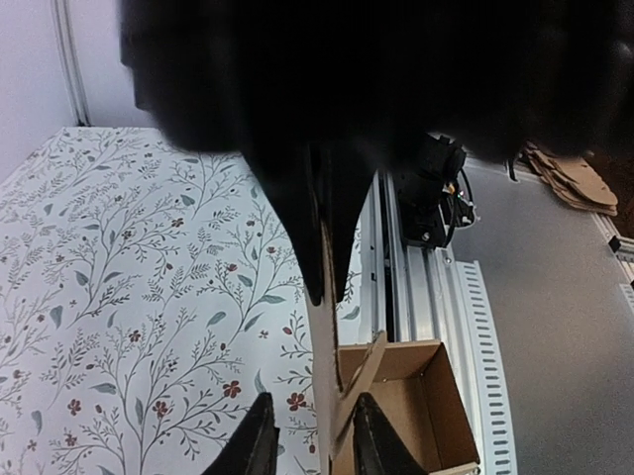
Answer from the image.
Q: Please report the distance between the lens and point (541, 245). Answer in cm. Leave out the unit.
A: 49.1
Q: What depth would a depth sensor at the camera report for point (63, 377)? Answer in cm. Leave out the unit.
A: 26.7
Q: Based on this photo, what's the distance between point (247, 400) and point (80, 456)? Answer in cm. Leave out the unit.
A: 18.0
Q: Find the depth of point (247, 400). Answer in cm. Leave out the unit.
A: 29.0
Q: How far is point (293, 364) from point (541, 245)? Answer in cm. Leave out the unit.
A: 45.8
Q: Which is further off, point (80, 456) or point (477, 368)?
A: point (477, 368)
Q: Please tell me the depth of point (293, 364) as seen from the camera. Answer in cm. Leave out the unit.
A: 32.2
